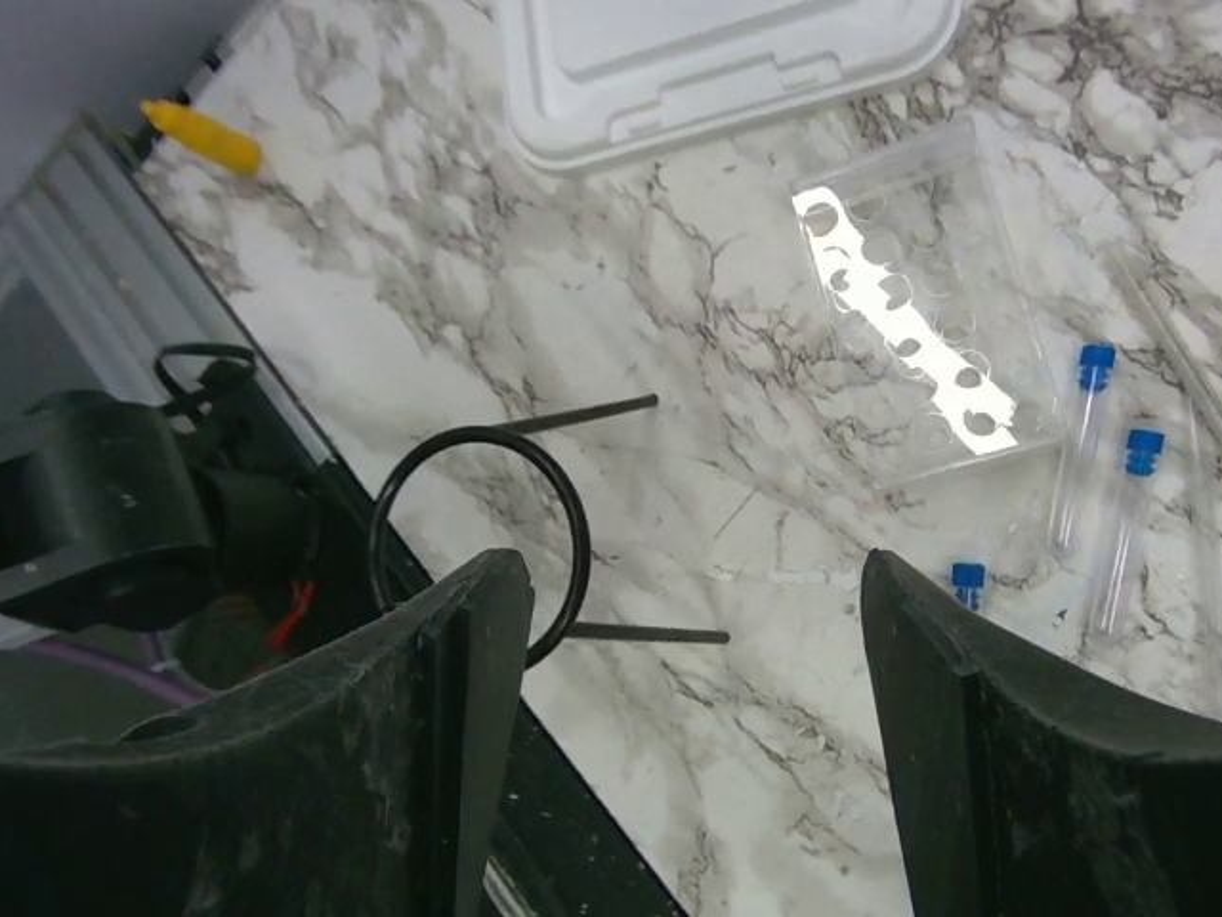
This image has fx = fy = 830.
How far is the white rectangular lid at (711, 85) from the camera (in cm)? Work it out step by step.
Physical span ≈ 18.2 cm
Opposite edges: (505, 85), (890, 85)
Span in the image = 890 - 505 = 385 px
Distance from the camera = focal length × physical span / span in the image = 830 × 18.2 / 385 = 39.2 cm
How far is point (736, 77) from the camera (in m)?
0.367
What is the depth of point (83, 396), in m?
0.320
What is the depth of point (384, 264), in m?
0.430
